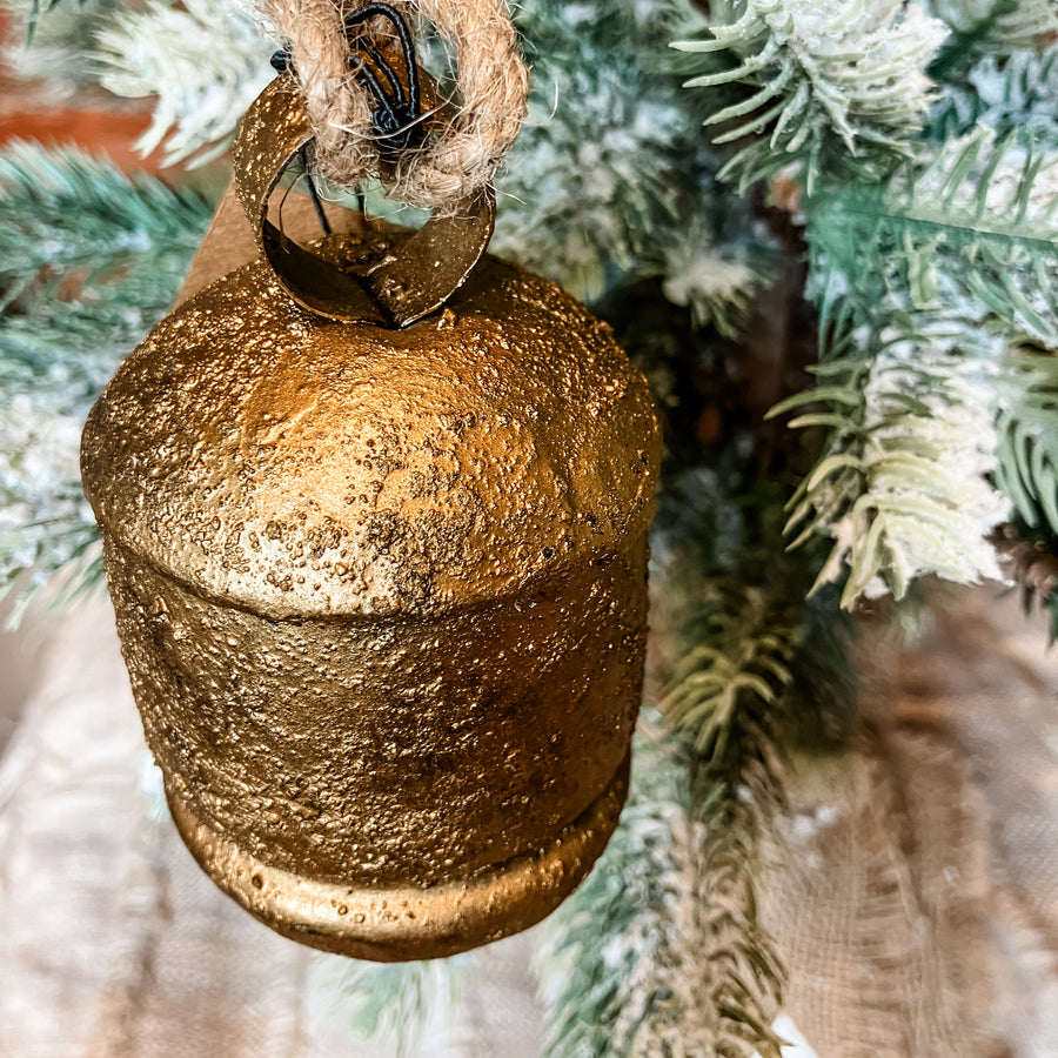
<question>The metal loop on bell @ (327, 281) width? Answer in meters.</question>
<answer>around 0.036 meters</answer>
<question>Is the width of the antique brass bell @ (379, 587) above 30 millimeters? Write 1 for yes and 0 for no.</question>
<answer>1</answer>
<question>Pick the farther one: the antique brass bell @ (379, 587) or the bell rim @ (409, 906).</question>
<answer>the bell rim</answer>
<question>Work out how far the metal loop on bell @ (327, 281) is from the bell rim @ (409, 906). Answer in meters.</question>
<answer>around 0.096 meters</answer>
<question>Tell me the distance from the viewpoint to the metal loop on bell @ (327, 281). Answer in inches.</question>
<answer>around 7.3 inches</answer>
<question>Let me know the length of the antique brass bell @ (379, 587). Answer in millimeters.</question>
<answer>around 123 millimeters</answer>
